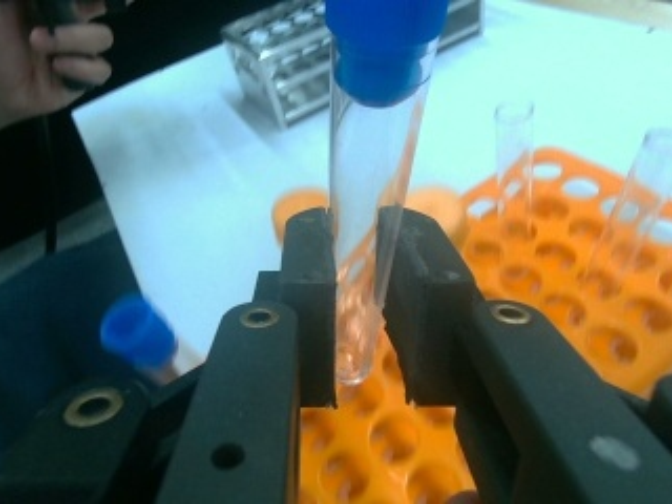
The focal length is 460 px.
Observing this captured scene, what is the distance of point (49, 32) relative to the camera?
0.341m

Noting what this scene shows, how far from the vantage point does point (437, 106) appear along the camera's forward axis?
1.334ft

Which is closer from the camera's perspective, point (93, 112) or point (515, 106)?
point (515, 106)

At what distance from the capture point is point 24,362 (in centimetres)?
34.6

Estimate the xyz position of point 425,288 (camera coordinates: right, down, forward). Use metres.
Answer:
(0.015, 0.006, 0.078)

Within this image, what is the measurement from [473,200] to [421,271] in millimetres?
182

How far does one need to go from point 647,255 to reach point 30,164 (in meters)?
1.416

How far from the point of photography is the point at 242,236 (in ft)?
1.120

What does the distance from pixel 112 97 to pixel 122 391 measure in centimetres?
60.0

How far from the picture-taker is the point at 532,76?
409 millimetres

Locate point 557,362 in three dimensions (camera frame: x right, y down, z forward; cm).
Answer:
(3.1, 1.5, 6.4)

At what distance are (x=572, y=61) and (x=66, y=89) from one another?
44.1 cm

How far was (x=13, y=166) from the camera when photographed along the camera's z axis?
3.920 ft

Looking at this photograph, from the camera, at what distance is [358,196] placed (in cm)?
7.4

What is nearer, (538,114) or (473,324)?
(473,324)

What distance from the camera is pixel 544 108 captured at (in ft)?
1.226
